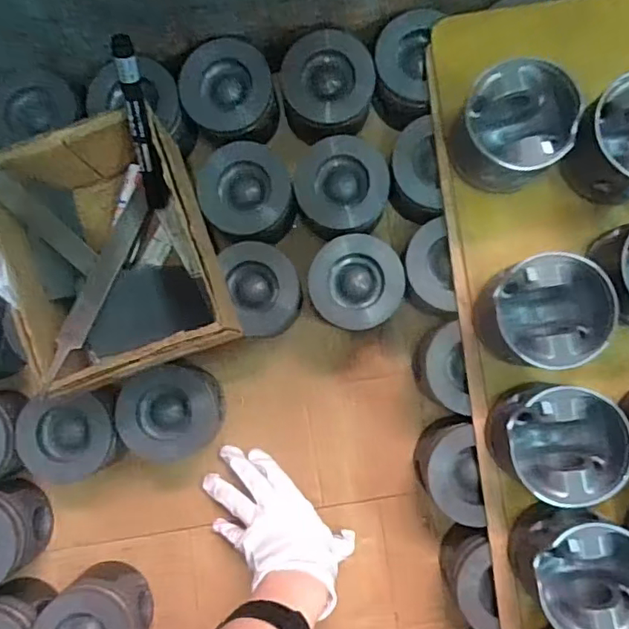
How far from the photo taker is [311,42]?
534 mm

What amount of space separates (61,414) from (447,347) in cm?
36.8

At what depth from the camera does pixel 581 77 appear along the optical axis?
1.824 feet

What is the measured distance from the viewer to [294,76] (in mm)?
551

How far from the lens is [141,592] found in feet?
1.838

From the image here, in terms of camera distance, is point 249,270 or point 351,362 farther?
point 351,362

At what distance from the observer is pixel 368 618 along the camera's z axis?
22.79 inches

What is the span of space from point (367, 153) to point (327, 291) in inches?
5.38

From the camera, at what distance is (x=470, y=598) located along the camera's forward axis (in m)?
0.505

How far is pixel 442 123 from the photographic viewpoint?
20.49 inches

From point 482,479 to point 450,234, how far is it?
22.1 centimetres

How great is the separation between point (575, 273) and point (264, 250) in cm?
27.3

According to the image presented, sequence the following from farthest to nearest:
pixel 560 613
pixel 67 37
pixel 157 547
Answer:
pixel 157 547
pixel 67 37
pixel 560 613

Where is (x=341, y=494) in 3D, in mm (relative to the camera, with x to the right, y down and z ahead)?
(28, 187, 586)

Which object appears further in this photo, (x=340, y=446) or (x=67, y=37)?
(x=340, y=446)

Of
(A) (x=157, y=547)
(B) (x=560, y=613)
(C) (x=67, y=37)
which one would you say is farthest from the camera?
(A) (x=157, y=547)

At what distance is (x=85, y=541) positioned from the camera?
0.602 metres

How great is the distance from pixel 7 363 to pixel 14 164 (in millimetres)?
214

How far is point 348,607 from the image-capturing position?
57.5 cm

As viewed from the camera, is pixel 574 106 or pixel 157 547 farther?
pixel 157 547

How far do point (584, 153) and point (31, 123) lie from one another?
518 millimetres

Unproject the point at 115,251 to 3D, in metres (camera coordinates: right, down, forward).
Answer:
(-0.174, -0.055, 0.495)

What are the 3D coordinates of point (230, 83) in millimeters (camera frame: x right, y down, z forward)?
(-84, -229, 559)
